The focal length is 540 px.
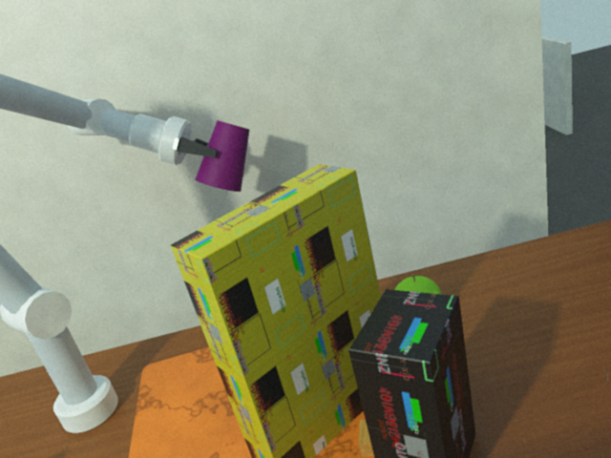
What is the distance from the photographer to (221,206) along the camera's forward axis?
1.029 meters

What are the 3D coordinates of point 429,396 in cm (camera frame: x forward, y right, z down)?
(42.5, 9.7, 13.1)

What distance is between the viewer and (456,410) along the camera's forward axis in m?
0.479

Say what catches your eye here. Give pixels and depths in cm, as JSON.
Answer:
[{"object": "cup", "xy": [226, 157], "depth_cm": 81.7}, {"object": "box", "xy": [286, 307], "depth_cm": 49.8}]

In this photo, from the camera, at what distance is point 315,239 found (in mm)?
505

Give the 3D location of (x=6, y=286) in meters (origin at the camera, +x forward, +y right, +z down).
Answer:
(0.590, -0.324, 0.063)

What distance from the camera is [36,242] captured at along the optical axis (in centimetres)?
101.8

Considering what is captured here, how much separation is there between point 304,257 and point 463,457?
0.780ft

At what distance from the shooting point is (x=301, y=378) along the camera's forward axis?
52.9 centimetres

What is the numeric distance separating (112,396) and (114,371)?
86 mm

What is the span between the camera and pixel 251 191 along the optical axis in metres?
1.023

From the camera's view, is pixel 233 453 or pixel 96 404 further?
pixel 96 404

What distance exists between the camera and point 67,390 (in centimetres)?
66.6

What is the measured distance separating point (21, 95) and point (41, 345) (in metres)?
0.309

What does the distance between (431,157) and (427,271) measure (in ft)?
0.964

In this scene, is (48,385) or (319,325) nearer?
(319,325)

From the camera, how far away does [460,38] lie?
94.7cm
